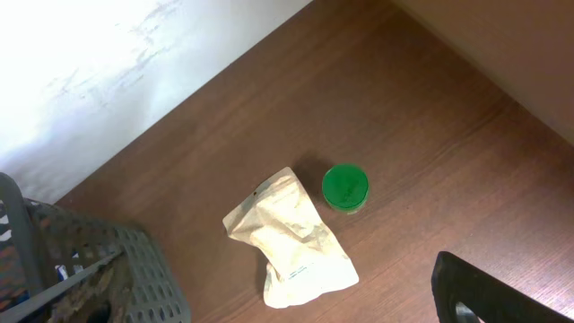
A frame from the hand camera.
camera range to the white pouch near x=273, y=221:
19 in
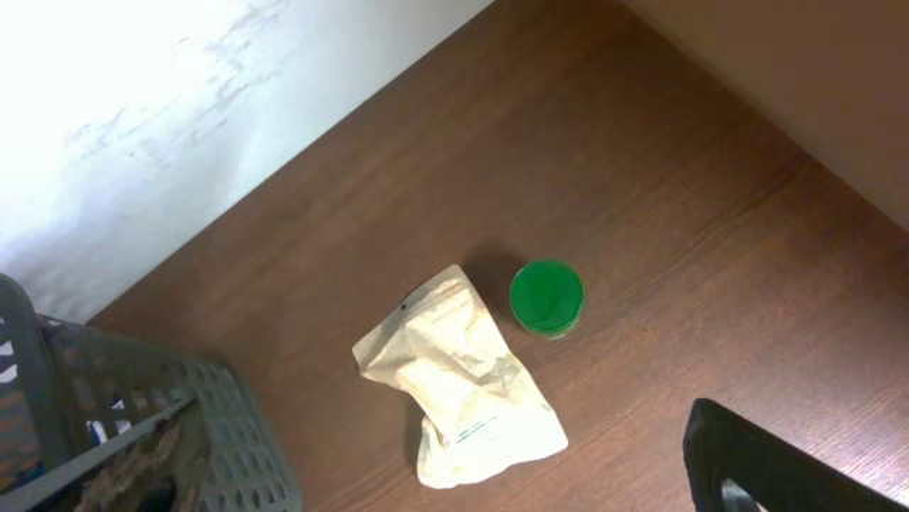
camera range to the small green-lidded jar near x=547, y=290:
16 in
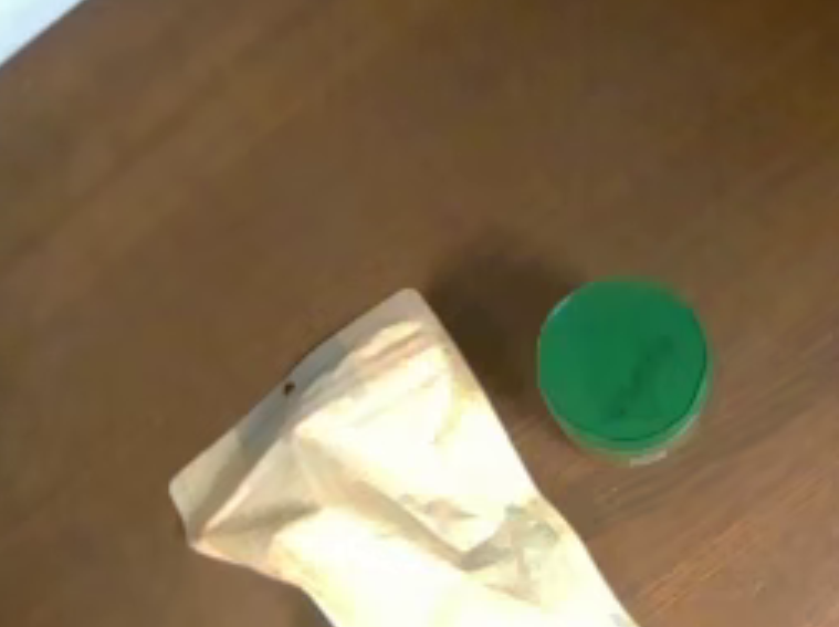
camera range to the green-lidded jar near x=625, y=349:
16 in
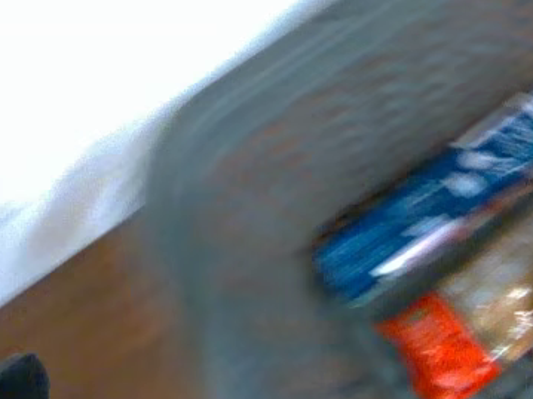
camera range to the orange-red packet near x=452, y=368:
16 in
